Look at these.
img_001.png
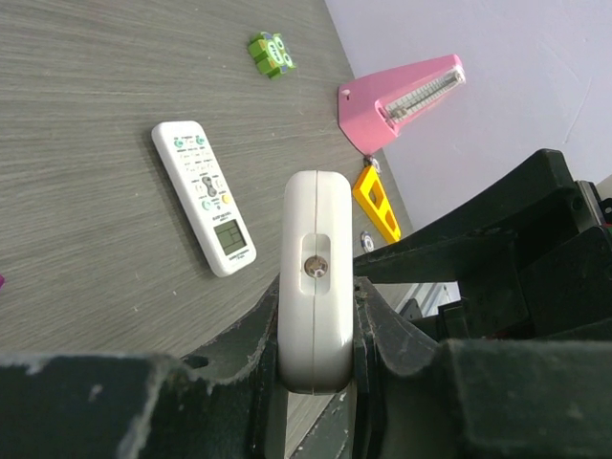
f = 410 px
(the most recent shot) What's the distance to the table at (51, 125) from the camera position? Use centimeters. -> 27.8
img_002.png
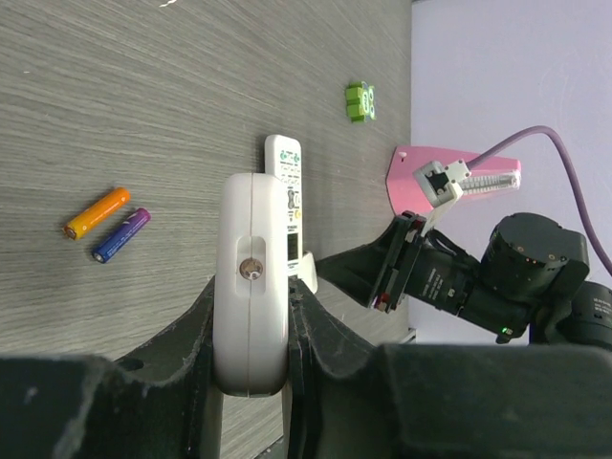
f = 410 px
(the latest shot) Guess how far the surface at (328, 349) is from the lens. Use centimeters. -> 8.1
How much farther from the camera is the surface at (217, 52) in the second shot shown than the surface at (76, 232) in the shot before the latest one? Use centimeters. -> 6.0
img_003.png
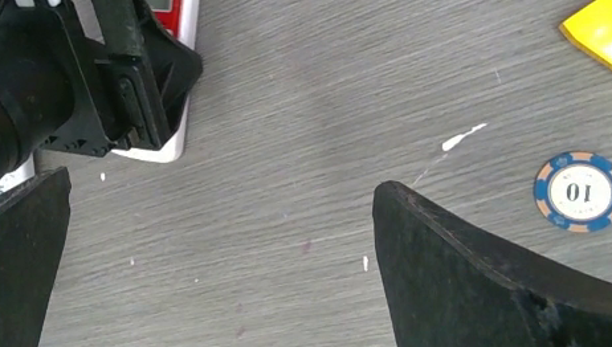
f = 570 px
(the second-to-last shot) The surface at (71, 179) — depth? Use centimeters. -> 21.7
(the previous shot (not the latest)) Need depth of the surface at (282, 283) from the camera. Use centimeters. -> 9.7
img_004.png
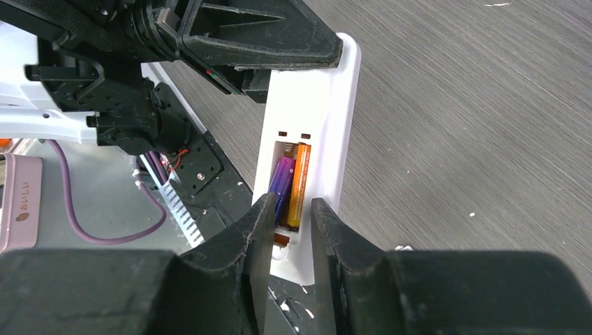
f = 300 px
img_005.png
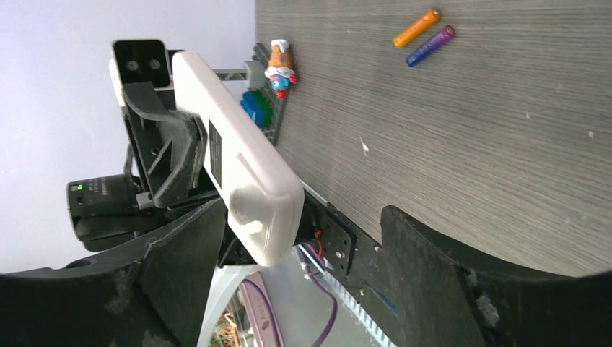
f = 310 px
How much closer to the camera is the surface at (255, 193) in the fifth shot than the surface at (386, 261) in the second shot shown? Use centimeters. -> 29.1
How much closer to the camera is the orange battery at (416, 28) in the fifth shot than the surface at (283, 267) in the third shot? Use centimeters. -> 10.6
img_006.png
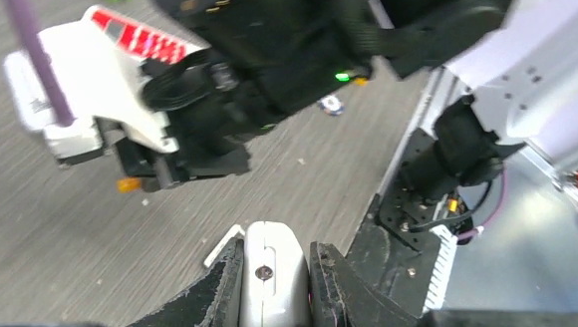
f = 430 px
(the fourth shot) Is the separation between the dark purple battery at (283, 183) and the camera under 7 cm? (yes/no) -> no
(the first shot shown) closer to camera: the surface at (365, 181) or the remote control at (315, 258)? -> remote control at (315, 258)
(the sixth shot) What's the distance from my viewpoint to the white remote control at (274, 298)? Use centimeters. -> 11.2
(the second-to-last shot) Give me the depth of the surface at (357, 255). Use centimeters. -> 39.3
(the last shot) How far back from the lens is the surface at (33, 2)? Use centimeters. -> 44.2
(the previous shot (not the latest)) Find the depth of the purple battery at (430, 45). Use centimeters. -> 24.3
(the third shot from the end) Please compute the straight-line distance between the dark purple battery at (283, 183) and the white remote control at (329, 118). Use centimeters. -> 4.0
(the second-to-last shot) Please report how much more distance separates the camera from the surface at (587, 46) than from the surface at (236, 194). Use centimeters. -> 2.3
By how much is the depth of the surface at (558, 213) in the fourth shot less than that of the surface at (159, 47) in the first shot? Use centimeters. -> 8.4
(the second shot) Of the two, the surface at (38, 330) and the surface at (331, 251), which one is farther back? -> surface at (331, 251)
